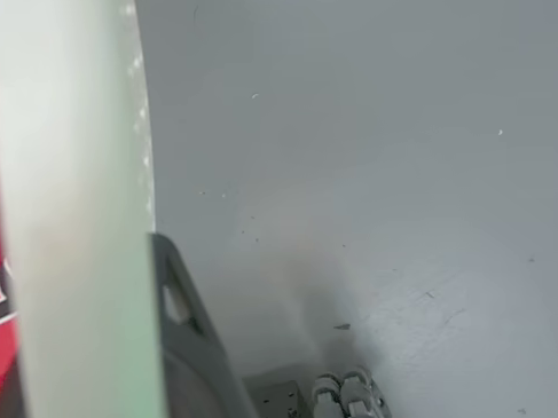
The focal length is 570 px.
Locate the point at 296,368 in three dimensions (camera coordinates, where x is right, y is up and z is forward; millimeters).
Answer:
(14, -142, 530)

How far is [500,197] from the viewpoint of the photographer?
0.495m

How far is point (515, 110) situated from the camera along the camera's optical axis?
474 mm

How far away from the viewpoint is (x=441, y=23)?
447mm

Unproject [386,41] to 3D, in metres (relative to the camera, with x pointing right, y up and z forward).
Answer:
(0.073, 0.120, 0.445)

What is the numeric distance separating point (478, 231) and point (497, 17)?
0.159m

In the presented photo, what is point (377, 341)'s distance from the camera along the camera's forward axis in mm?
527

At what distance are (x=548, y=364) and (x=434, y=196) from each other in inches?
6.85

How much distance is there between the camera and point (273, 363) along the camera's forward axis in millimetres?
520

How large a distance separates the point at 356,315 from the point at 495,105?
0.193 metres

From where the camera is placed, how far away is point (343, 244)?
1.640 feet

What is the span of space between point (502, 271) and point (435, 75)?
16.8cm

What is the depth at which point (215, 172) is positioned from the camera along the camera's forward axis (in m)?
0.452

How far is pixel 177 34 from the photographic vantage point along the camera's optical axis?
1.312ft

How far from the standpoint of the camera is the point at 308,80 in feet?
1.462

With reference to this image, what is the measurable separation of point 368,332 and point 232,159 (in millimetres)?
195

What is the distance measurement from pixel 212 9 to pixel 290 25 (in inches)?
2.24

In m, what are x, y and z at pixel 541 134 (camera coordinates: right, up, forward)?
(0.183, 0.054, 0.481)
